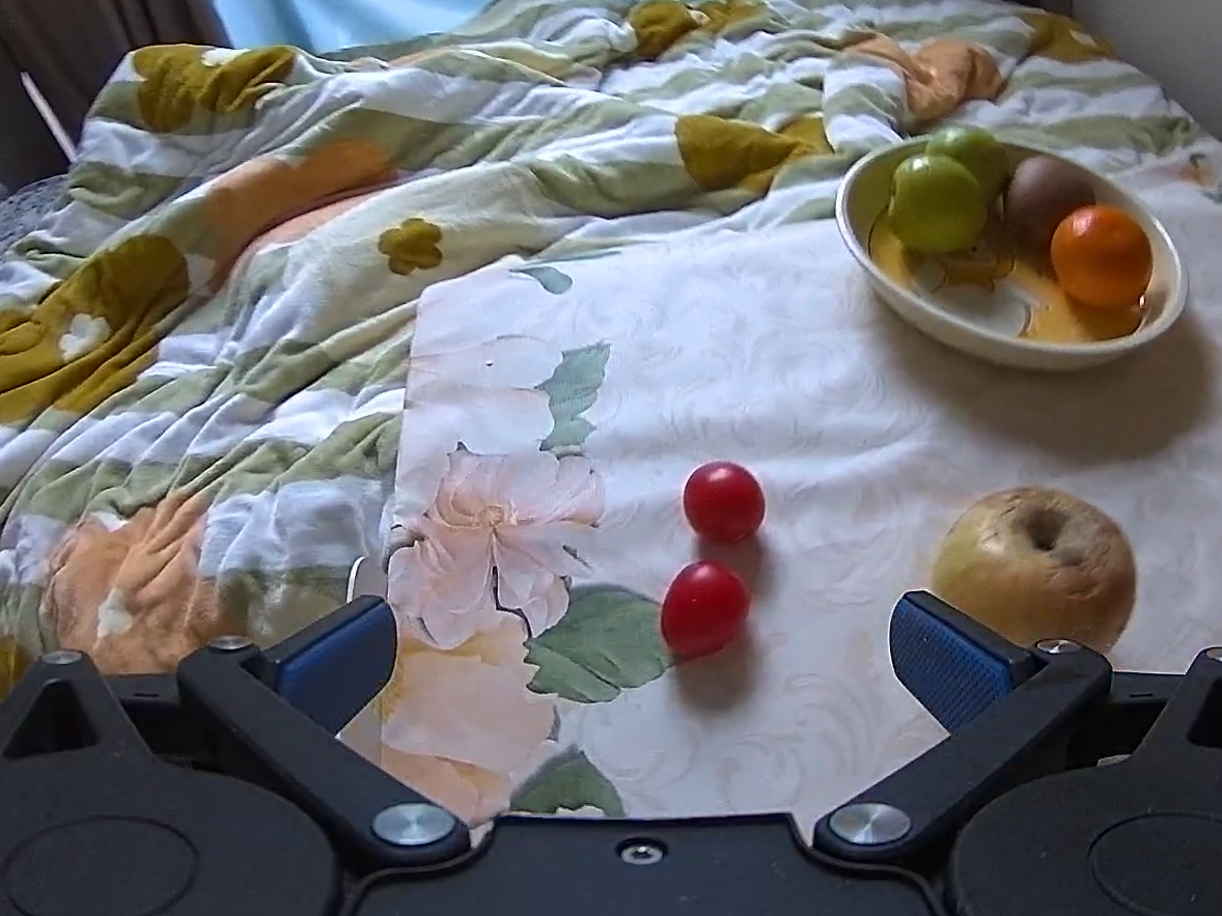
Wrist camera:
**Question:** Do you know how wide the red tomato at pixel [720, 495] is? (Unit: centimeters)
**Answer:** It measures about 3.0 centimetres.

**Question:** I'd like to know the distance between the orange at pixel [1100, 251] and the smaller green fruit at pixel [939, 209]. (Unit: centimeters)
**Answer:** Around 8.5 centimetres.

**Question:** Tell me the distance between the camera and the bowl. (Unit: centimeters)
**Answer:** Looks like 36.0 centimetres.

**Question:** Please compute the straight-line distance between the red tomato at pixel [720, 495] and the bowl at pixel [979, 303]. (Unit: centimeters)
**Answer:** Just about 18.2 centimetres.

